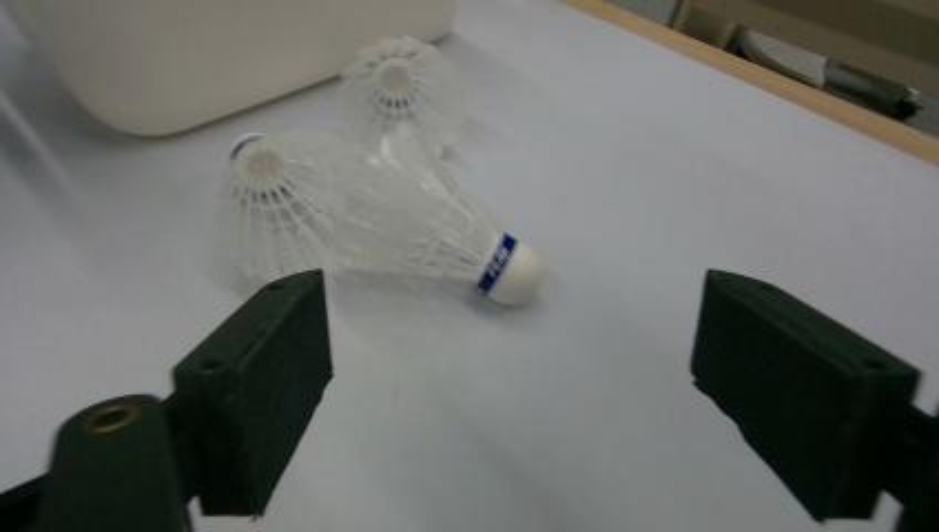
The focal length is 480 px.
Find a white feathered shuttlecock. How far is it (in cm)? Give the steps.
Pixel: (388, 222)
Opposite edges: (377, 271), (396, 164)
Span in pixels = √((396 - 377)² + (271 - 164)²) = 109 px
True span ≈ 4.5 cm
Distance from the camera = focal length × true span / span in pixels = 480 × 4.5 / 109 = 19.8 cm
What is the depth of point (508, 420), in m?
0.167
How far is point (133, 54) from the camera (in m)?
0.212
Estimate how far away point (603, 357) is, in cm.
18.7
